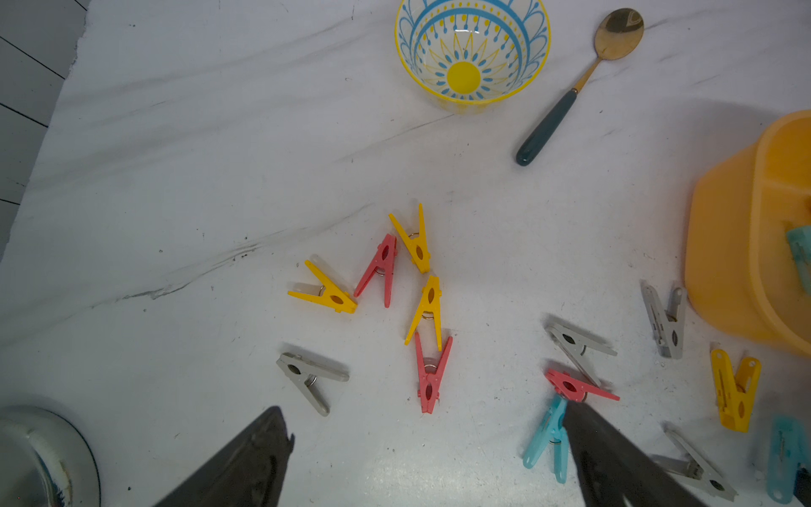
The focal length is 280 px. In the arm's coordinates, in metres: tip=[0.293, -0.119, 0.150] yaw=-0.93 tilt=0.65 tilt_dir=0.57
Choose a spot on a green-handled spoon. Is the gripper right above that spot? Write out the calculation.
Green-handled spoon: pixel (571, 91)
Going straight down, the gripper lands at: (407, 353)
Offset right in the image ≈ 0.149 m
Offset up in the image ≈ 0.216 m
Image right, in the arm's axes = (cos(yaw), sin(yaw)) = (cos(-0.93), sin(-0.93)) = (0.598, -0.802)
Image up, in the arm's axes = (-sin(yaw), cos(yaw)) = (0.802, 0.598)
Move = offset right × image right + offset up × image up = 0.149 × (0.598, -0.802) + 0.216 × (0.802, 0.598) = (0.262, 0.010) m
Target = tip + move = (0.293, -0.119) + (0.262, 0.010) = (0.555, -0.109) m
Distance to move = √(0.262² + 0.010²) = 0.262 m
Lined up (within 0.02 m)? 0.262 ≥ 0.02, so no
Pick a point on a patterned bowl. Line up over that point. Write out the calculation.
Patterned bowl: pixel (472, 53)
Going straight down, the gripper lands at: (407, 353)
Offset right in the image ≈ 0.059 m
Offset up in the image ≈ 0.252 m
Image right, in the arm's axes = (cos(yaw), sin(yaw)) = (cos(-0.93), sin(-0.93)) = (0.598, -0.802)
Image up, in the arm's axes = (-sin(yaw), cos(yaw)) = (0.802, 0.598)
Move = offset right × image right + offset up × image up = 0.059 × (0.598, -0.802) + 0.252 × (0.802, 0.598) = (0.237, 0.103) m
Target = tip + move = (0.293, -0.119) + (0.237, 0.103) = (0.530, -0.016) m
Distance to move = √(0.237² + 0.103²) = 0.258 m
Lined up before the move (within 0.02 m)? 0.258 ≥ 0.02, so no
